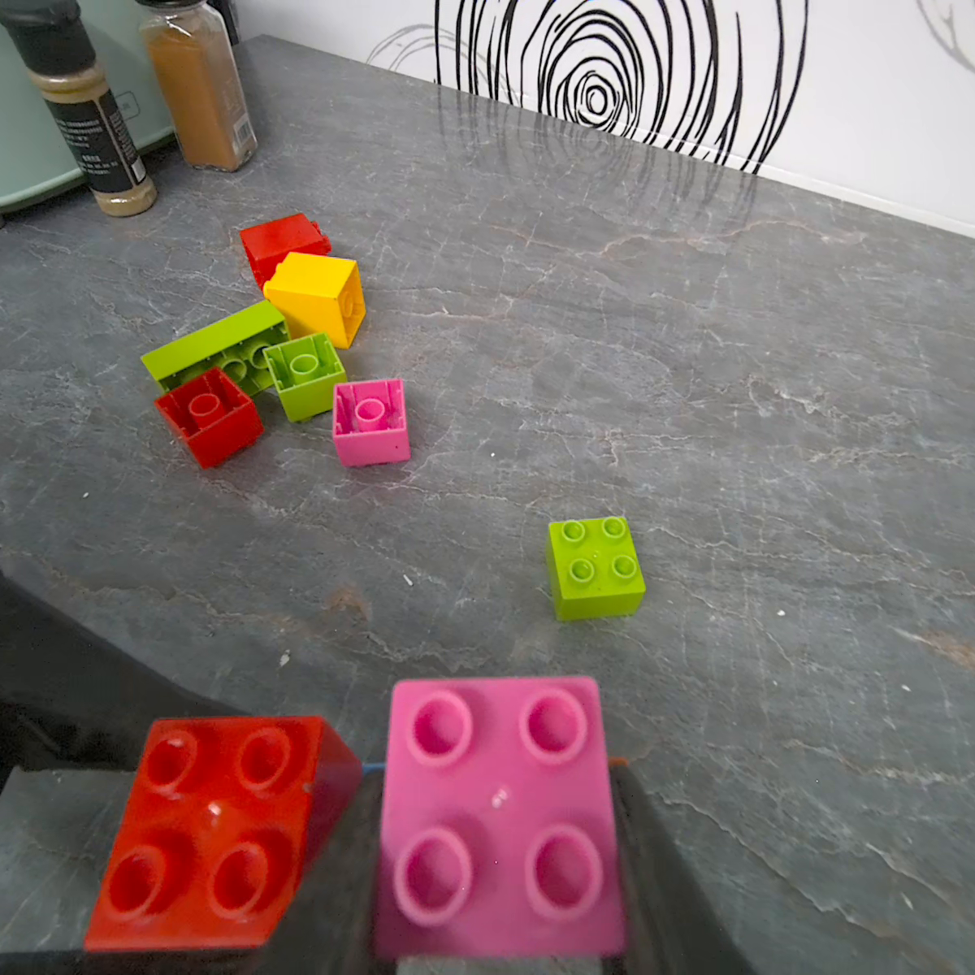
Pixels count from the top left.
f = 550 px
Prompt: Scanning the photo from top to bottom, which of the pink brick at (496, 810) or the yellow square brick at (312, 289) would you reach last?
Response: the pink brick

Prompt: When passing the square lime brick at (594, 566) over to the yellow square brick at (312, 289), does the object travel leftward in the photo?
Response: yes

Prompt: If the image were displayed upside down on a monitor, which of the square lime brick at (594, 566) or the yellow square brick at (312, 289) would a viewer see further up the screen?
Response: the square lime brick

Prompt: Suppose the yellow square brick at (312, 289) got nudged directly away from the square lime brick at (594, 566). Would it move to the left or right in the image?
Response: left

